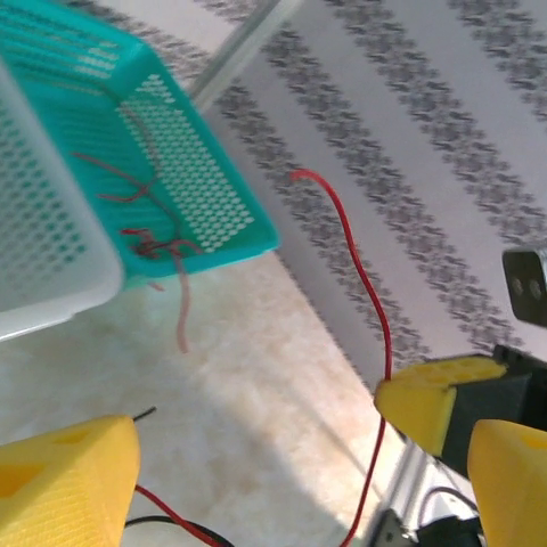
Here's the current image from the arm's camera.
is the white basket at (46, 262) left of the jaws
A. Yes
B. No

A.

Along the gripper's pointing direction, would the white basket lie beyond a 19 inches advance?
A. Yes
B. No

B.

